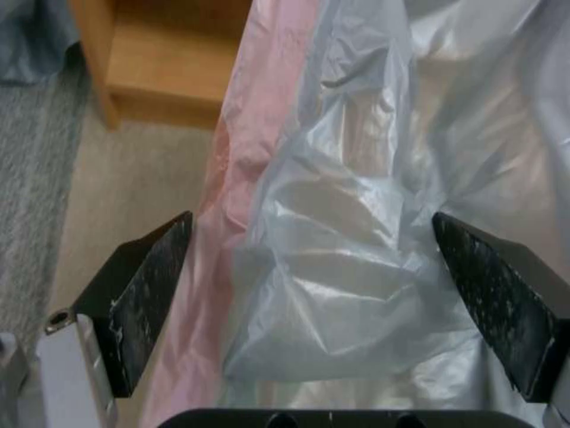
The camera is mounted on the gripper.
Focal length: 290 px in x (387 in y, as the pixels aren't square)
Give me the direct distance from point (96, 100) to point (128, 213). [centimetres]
I'd say 14.2 centimetres.
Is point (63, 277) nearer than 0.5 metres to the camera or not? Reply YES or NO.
YES
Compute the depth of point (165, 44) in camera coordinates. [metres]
That's 0.392 metres.
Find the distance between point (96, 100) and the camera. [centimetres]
Somewhere near 41.0 centimetres.
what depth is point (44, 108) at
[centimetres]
It's about 38.7 centimetres away.
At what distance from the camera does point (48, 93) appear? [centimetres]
39.4 centimetres from the camera.
